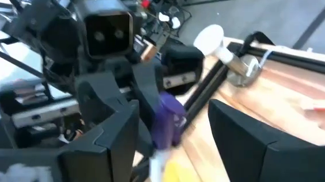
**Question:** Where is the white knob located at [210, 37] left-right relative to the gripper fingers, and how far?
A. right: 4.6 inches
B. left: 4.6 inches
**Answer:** A

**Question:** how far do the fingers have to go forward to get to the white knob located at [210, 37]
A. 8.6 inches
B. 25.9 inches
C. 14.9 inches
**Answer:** C

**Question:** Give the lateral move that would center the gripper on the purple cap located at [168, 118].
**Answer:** Left: 0.2 inches.

